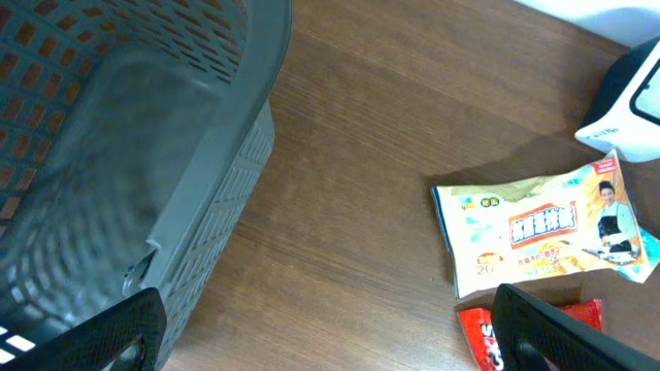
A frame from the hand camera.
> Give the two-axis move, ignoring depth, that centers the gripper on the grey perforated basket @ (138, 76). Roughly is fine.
0.23m to the left / 0.01m up
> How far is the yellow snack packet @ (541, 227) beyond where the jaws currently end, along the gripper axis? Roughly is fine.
0.26m
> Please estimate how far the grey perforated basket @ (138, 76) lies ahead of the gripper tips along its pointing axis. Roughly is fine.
0.35m
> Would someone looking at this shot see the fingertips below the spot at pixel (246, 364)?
No
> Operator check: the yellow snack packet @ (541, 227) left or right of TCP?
Right
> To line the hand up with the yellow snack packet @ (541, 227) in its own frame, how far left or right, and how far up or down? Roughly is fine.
0.24m to the right / 0.14m down
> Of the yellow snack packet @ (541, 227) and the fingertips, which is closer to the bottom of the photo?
The fingertips
